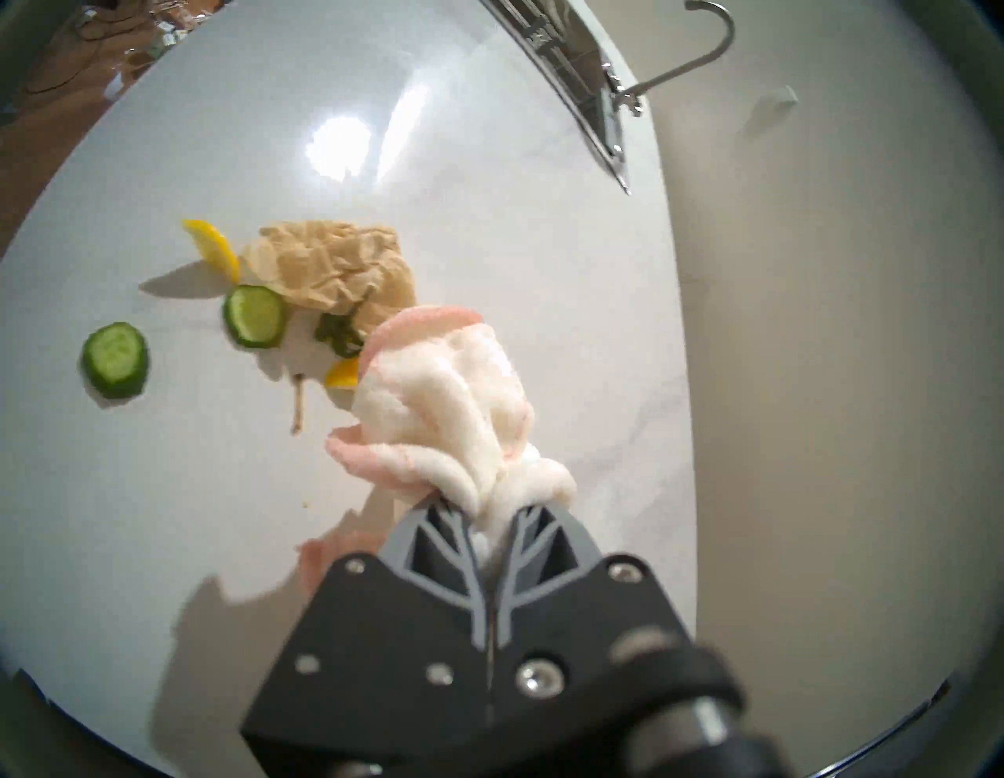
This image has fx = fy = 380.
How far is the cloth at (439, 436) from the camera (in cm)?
10.5
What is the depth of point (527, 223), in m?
0.378
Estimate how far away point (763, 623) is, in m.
0.646
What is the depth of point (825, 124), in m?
0.785
